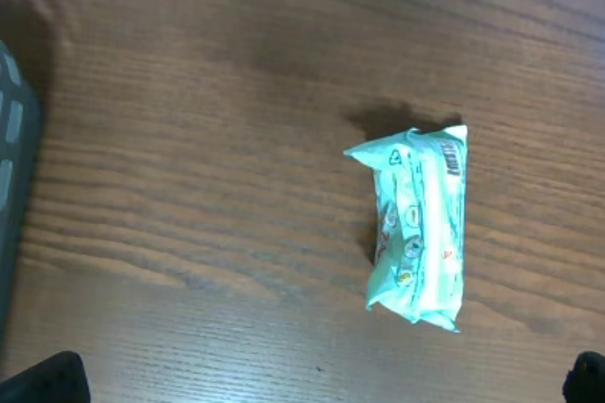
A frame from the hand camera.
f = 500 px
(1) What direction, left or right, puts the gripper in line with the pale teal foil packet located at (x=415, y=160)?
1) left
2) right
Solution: 2
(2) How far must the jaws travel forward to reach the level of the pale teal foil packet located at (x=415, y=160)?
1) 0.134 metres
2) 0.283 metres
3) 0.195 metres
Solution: 3
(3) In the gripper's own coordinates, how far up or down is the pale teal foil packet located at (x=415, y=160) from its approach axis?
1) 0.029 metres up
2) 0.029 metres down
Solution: 2
